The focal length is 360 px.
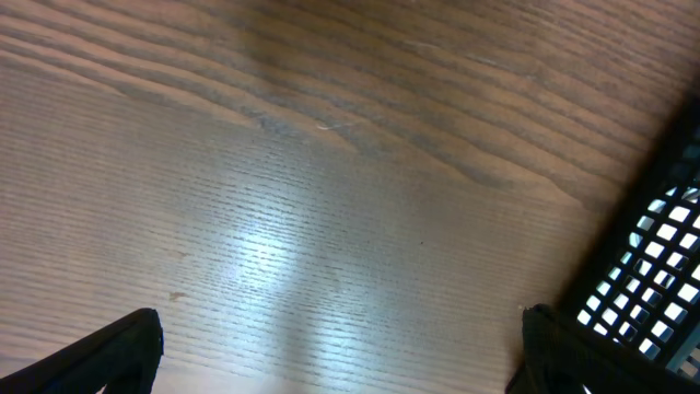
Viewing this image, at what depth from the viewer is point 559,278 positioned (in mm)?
259

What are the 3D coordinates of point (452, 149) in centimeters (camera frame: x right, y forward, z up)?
(6.2, 22.3, 3.0)

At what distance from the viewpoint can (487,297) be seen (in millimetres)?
258

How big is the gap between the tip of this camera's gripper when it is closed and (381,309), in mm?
166

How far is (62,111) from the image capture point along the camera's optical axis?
19.6cm

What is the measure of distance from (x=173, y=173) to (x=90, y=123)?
0.051 metres

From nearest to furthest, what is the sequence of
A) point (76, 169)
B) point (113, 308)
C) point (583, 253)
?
point (76, 169) < point (113, 308) < point (583, 253)

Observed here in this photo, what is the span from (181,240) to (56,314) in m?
0.100

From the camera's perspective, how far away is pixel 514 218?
0.792 feet

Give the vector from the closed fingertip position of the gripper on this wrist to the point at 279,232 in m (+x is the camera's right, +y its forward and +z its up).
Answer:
(-0.047, 0.134, 0.011)

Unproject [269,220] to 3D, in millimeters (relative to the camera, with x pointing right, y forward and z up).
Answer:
(-53, 226, -15)

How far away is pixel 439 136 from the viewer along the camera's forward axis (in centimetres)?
22.0

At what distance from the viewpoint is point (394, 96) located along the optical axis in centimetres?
21.1

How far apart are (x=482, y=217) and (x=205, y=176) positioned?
0.180 meters

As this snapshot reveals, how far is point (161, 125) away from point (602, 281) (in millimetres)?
301

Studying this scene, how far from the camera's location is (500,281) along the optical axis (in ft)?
0.838

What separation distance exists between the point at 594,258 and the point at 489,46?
0.558ft

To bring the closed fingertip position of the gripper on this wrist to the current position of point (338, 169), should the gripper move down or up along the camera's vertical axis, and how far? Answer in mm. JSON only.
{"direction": "up", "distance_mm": 51}

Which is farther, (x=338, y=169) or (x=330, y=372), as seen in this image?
(x=330, y=372)

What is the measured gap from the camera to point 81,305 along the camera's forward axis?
0.231 m

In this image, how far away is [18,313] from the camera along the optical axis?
22.9cm

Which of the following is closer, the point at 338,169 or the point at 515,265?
the point at 338,169

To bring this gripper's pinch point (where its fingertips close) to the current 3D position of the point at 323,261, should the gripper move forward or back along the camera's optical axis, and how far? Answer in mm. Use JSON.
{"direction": "forward", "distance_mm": 143}

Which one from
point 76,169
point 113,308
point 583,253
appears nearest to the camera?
point 76,169

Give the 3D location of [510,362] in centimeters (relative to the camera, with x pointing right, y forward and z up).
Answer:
(12.4, 27.8, -13.1)

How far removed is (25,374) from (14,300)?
23.2 cm

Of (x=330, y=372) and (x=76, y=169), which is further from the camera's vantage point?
(x=330, y=372)
